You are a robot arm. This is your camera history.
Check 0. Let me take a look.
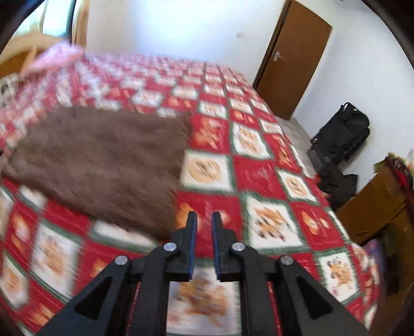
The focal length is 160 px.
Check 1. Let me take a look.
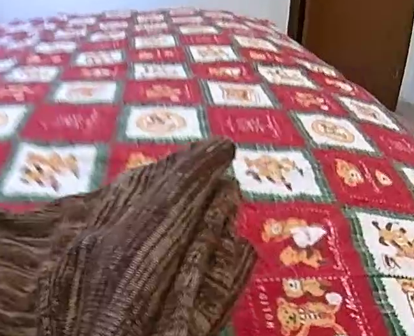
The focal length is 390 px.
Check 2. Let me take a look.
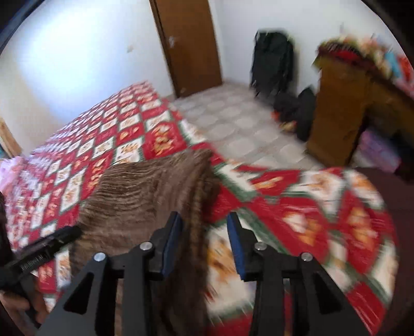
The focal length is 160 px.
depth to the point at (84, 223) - 0.5 feet
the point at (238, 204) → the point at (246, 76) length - 7.8 feet
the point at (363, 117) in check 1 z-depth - 1.6 feet
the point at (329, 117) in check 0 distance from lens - 5.6 feet
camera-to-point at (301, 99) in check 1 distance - 1.7 feet
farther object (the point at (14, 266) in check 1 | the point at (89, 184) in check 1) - the point at (89, 184) in check 1
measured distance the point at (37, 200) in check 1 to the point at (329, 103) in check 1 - 1.3 feet
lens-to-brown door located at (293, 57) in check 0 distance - 4.8 feet
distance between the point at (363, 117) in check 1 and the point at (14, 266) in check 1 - 1.5 feet
